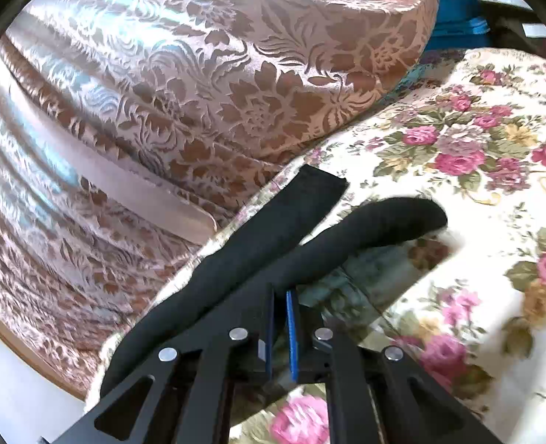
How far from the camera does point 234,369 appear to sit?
6.0 cm

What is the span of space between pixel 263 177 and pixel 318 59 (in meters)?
0.30

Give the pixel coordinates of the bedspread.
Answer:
[479,282]

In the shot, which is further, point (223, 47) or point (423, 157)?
point (223, 47)

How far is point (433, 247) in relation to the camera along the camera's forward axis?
152mm

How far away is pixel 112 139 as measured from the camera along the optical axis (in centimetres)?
37.0

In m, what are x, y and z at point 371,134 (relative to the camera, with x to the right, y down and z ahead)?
(0.163, -0.147, 0.331)

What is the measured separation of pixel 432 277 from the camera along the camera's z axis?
13.7 cm

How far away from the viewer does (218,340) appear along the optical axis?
6.9 centimetres

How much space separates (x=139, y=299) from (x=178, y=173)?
16.96 inches

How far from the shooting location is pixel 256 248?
12.48 inches

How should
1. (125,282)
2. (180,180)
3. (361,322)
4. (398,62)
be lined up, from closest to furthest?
1. (361,322)
2. (398,62)
3. (180,180)
4. (125,282)

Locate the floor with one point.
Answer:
(16, 385)

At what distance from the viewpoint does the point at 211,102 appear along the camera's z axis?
38.0 centimetres

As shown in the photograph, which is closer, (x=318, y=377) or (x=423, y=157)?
(x=318, y=377)

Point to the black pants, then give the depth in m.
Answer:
(277, 223), 0.331 m

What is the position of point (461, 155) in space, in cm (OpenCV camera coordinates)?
(20.7, -7.8, 17.6)

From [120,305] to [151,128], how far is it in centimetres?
55.0

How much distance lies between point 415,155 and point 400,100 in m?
0.19

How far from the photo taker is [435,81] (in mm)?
281
